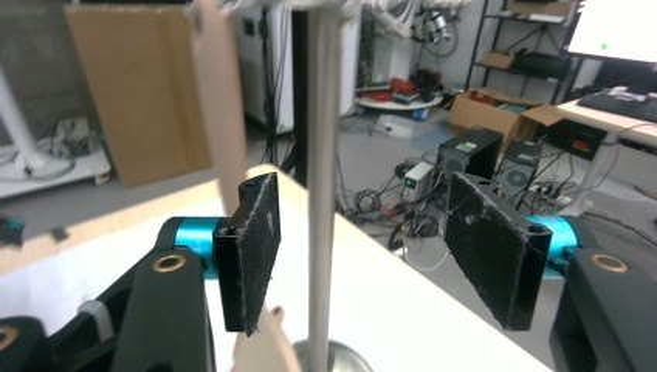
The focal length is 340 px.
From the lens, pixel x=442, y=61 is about 3.149 m away.
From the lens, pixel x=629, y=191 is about 1.970 m away.
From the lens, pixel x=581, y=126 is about 2.285 m away.
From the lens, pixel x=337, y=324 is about 0.448 m away.
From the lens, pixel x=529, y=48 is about 2.659 m away.
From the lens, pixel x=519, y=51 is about 2.610 m away.
